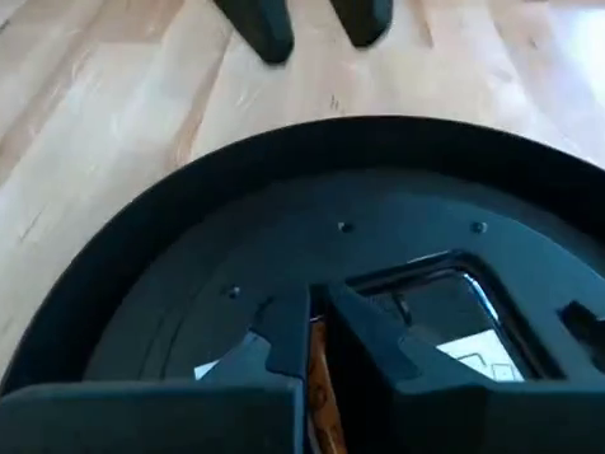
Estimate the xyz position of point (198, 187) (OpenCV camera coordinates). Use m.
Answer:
(-0.040, -0.015, 0.157)

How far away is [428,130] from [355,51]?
111mm

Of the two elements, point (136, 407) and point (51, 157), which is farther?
point (51, 157)

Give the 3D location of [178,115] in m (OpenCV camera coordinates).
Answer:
(-0.065, -0.059, 0.214)

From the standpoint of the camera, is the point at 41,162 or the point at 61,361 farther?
the point at 41,162

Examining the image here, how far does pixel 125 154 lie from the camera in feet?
0.643

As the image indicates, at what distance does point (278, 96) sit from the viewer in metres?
0.224

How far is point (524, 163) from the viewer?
15.5cm

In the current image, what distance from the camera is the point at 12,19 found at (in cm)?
27.8

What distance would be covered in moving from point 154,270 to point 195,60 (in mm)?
154

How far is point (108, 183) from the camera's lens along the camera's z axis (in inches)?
7.26

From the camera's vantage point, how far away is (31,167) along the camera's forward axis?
7.51 inches

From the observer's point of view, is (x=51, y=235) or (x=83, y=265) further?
(x=51, y=235)

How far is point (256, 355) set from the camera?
2.60 inches

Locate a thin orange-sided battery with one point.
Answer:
(318, 368)

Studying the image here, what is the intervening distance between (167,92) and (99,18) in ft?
0.355

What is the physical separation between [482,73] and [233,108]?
0.140 metres

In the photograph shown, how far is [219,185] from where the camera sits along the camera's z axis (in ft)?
0.526
